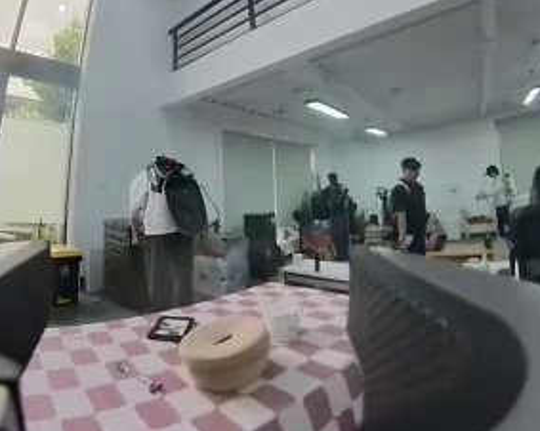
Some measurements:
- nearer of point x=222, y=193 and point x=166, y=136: Point x=166, y=136
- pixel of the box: x=229, y=353
